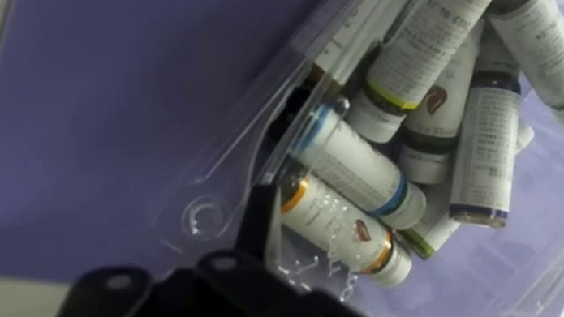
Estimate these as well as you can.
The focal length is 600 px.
How far into the scene is the spot at column 485, row 129, counting from the camera? I need it in metres. Answer: Close to 0.240 m.
Pick the nearer of the spot at column 181, row 133 and the spot at column 537, row 174. Answer: Looks like the spot at column 181, row 133.
Can you estimate how far the spot at column 238, row 281 is from the spot at column 424, row 104? I need it in metres. Answer: Roughly 0.152 m in a straight line.
Tell me the distance between the camera and the spot at column 424, row 104. I need it in metres. Answer: I'd estimate 0.240 m.
The spot at column 200, row 272 — depth? I need it in metres. Answer: 0.115 m or so.
I want the one farther from the camera, the spot at column 238, row 281 or the spot at column 167, row 190. Answer: the spot at column 167, row 190
